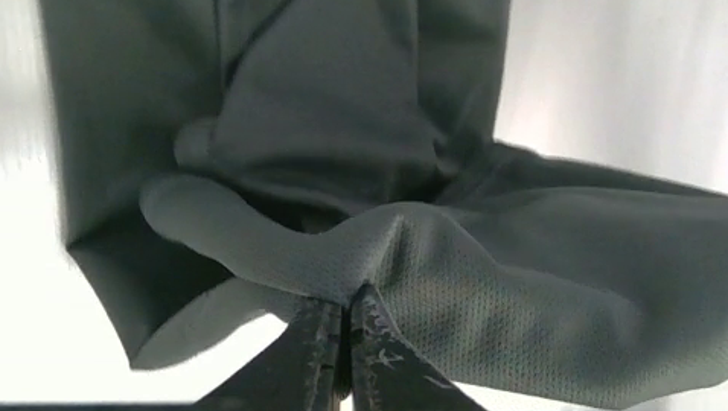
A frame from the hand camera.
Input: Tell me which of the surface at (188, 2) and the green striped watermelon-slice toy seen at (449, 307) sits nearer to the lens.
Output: There isn't a green striped watermelon-slice toy in this view.
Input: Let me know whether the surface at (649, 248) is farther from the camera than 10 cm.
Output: yes
